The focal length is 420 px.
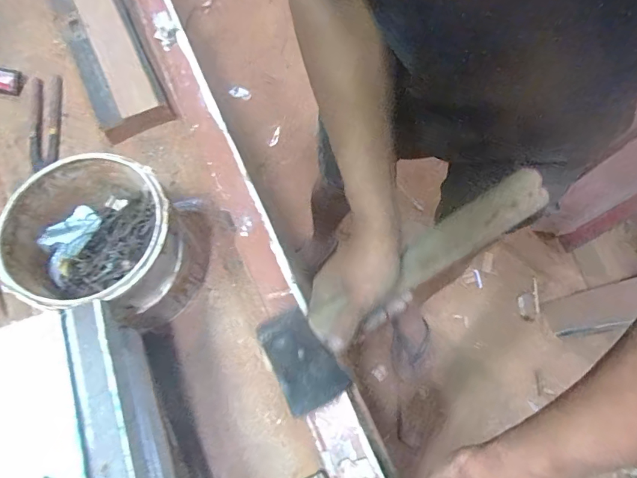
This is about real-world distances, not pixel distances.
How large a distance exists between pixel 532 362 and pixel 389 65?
106.7 cm

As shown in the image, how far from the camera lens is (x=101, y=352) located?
0.395 metres

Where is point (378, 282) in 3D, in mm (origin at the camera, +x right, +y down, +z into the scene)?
(56, 41, 400)

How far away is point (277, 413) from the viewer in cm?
57.4

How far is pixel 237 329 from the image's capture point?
0.611m

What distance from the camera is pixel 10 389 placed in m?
0.408

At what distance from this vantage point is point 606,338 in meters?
1.148

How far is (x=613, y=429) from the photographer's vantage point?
0.301 metres

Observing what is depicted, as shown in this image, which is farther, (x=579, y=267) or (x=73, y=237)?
(x=579, y=267)

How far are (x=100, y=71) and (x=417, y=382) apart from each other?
1.034 meters

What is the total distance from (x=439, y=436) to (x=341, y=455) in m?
0.779

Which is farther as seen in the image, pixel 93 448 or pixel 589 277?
pixel 589 277

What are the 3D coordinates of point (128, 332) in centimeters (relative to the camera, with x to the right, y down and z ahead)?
(-20.9, 10.2, 46.3)

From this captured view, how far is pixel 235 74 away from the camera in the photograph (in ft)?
5.074

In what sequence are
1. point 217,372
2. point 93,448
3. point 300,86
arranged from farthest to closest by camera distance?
1. point 300,86
2. point 217,372
3. point 93,448

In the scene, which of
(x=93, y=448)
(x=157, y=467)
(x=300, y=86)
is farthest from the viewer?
(x=300, y=86)

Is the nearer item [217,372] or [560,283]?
[217,372]

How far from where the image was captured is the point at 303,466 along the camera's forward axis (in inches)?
21.84

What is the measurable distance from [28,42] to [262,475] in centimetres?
86.7

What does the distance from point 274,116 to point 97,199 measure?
3.354 ft

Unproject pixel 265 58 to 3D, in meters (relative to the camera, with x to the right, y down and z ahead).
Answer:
(-0.201, -0.678, 1.571)

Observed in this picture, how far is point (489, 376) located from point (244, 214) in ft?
3.111

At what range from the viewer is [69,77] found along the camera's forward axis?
753 mm
